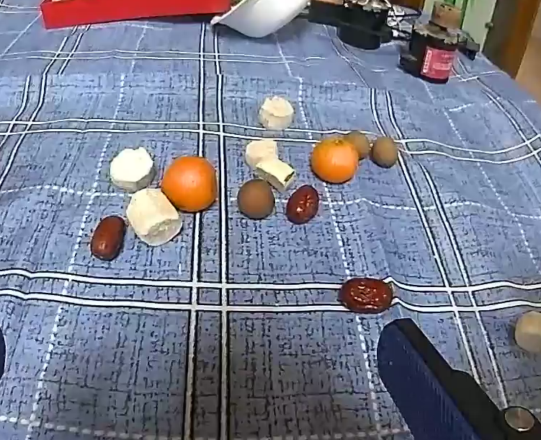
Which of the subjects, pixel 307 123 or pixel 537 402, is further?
pixel 307 123

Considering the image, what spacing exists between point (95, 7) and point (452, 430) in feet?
1.765

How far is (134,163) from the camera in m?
0.274

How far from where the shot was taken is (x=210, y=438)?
0.175 metres

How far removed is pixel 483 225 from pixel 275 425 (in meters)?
0.202

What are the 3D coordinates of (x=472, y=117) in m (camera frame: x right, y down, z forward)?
(0.202, -0.096, 0.397)

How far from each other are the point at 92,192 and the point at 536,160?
1.221 ft

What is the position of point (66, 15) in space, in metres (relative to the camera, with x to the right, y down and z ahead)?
(-0.240, -0.250, 0.456)

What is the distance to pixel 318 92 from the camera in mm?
380

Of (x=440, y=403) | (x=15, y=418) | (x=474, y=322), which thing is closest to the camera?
(x=440, y=403)

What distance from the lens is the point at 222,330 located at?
0.215 meters

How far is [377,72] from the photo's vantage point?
0.444 m

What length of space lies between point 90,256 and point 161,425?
0.353ft

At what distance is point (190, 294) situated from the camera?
0.228 m

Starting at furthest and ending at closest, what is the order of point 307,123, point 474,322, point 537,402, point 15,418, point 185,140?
point 307,123, point 185,140, point 474,322, point 537,402, point 15,418

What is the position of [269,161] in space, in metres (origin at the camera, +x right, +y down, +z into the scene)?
(-0.001, -0.038, 0.290)

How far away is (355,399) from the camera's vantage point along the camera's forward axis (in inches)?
7.69

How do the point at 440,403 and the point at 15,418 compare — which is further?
the point at 15,418

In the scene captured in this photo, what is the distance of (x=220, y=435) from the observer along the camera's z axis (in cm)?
17.6

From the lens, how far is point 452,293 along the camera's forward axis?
0.808 ft

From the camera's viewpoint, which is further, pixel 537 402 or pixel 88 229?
pixel 88 229

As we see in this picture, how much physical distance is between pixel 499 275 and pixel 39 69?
0.442m

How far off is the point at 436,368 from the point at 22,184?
0.914ft
